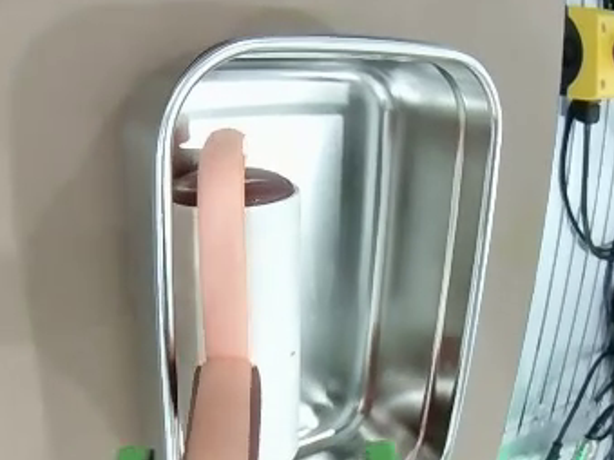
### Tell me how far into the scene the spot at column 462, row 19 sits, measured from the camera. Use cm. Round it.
28 centimeters

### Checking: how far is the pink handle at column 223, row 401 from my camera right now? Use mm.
164 millimeters

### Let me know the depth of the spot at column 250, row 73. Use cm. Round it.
23 centimeters

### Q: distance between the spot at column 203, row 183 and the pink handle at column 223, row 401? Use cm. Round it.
6 centimeters

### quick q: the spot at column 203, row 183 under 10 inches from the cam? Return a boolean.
True

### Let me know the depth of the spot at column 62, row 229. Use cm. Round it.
21 centimeters

